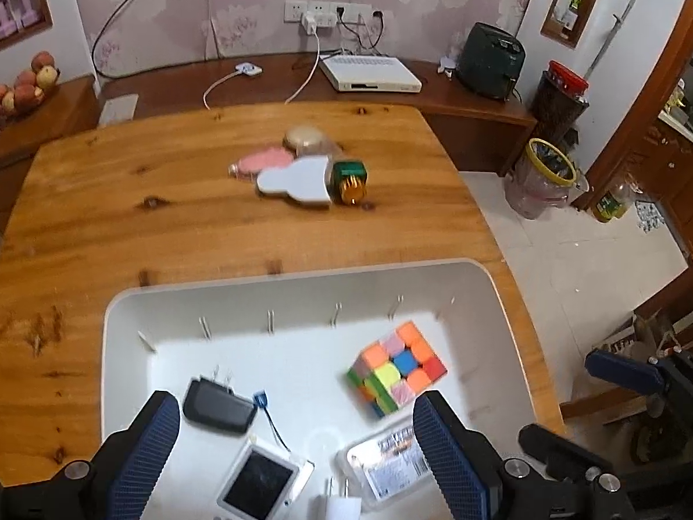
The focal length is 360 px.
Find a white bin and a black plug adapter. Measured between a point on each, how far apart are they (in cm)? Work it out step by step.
White bin: pixel (484, 291), depth ≈ 27.1 cm
Black plug adapter: pixel (217, 407), depth ≈ 26.6 cm
Gap across the image ≈ 23.9 cm
Depth gap = 27.1 − 26.6 = 0.5 cm
Distance = √(gap across the image² + depth gap²) = √(23.9² + 0.5²) = 23.9 cm
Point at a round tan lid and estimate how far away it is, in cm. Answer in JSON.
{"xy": [307, 136], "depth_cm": 43.0}
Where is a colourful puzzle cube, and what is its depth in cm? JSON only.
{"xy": [397, 372], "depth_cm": 25.6}
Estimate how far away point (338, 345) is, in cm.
31.8
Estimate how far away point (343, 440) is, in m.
0.280
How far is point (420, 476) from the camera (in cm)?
23.9
